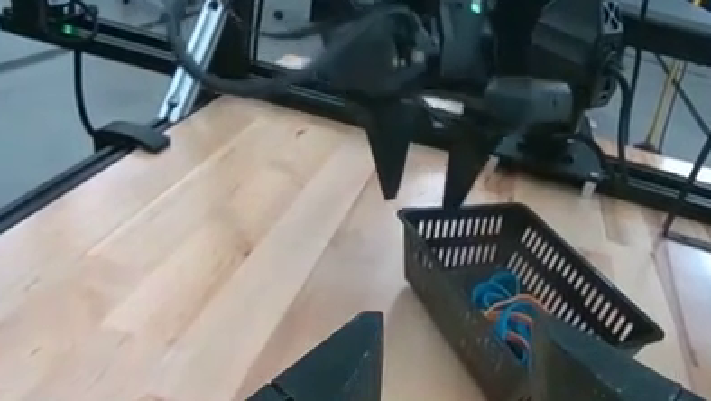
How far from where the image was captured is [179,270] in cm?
39.8

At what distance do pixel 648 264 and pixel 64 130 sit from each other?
7.373 feet

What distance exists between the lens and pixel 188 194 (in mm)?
483

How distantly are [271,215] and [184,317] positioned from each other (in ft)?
0.429

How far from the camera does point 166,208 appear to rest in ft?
1.510

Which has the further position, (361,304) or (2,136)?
(2,136)

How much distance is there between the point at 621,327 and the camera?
0.354m

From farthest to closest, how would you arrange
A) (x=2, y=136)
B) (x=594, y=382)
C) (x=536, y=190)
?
(x=2, y=136) > (x=536, y=190) > (x=594, y=382)

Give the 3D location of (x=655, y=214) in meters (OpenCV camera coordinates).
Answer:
(0.320, 0.014, 0.591)

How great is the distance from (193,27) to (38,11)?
215 millimetres

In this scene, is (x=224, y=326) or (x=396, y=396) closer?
(x=396, y=396)

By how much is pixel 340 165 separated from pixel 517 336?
0.279m

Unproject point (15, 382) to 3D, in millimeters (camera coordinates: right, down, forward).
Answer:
(-170, 92, 304)

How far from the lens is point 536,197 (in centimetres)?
57.8

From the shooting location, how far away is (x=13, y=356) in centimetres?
31.8

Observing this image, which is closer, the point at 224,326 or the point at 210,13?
the point at 224,326

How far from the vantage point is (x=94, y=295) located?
36.7 cm

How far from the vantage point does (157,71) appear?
703 mm

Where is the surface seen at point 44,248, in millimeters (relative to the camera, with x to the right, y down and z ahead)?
(-202, 32, 399)

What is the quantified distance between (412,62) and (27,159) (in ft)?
6.766

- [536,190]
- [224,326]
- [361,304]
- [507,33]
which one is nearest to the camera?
[224,326]

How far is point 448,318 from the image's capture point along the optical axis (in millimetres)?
367

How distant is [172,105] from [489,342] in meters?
0.412
